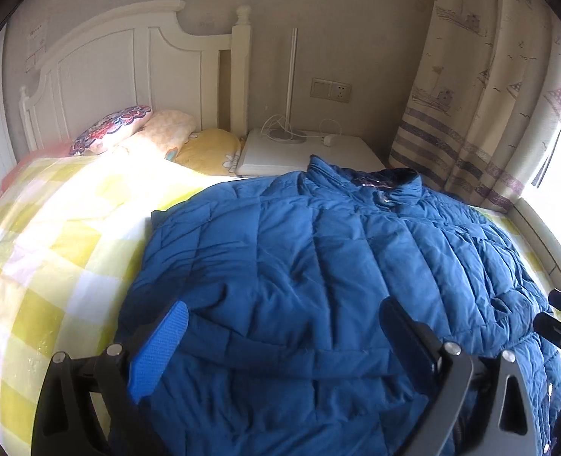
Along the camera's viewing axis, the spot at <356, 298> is 15 centimetres out.
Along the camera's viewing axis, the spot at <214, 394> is 11 centimetres out.
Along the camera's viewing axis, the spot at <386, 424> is 10 centimetres out.
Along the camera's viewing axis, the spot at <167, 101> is 83 centimetres out.
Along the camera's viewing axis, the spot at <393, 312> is 9 centimetres out.
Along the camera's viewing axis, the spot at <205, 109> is 87 centimetres out.
